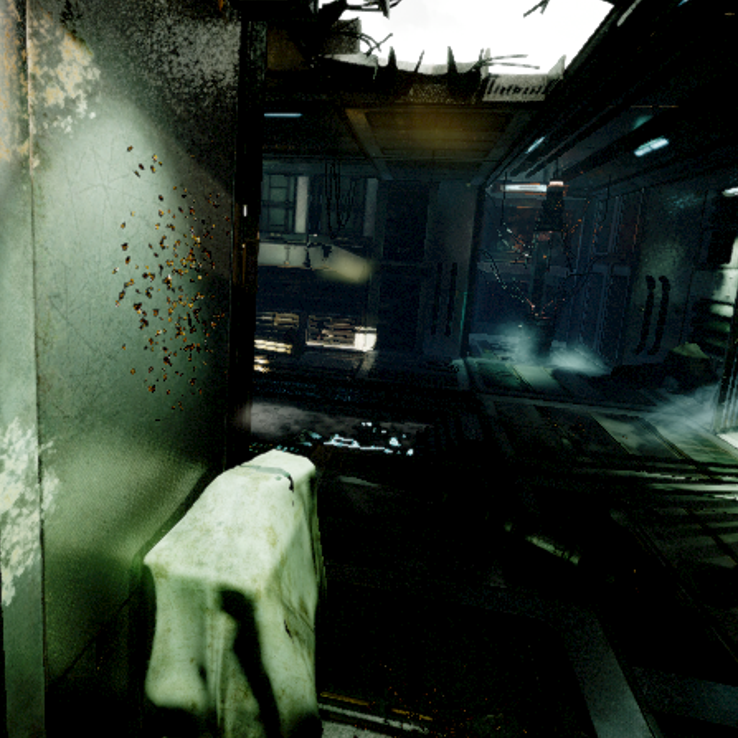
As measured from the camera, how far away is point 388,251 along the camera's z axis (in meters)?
13.2

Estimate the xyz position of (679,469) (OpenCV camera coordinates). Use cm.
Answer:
(395, 126, 743)

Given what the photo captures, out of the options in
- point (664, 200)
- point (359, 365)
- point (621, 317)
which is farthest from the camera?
point (621, 317)

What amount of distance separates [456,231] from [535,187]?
13.2 feet

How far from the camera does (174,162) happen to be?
6.87 ft

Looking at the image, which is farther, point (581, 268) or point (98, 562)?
point (581, 268)

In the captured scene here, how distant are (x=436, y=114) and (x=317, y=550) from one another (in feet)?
18.9

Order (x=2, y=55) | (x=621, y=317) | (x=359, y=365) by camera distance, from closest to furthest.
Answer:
1. (x=2, y=55)
2. (x=359, y=365)
3. (x=621, y=317)

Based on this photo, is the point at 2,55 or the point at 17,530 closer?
the point at 2,55

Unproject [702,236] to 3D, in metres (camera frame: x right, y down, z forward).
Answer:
(7.33, -3.00, 12.48)

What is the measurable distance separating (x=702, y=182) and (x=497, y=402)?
21.0 feet

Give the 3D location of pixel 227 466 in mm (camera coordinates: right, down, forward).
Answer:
(-888, 592, 3224)

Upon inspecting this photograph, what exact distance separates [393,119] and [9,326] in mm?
6447

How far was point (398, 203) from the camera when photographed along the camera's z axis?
42.4 feet

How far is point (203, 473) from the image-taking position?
2850mm

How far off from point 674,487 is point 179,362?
6.47m

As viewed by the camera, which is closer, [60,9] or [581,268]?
[60,9]

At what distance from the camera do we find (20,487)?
1.40 m

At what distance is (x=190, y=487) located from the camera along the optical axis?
8.83ft

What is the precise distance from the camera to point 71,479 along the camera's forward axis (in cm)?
167

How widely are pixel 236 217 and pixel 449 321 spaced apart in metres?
10.6

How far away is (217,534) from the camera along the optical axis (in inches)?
74.6

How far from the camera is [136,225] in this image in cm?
186
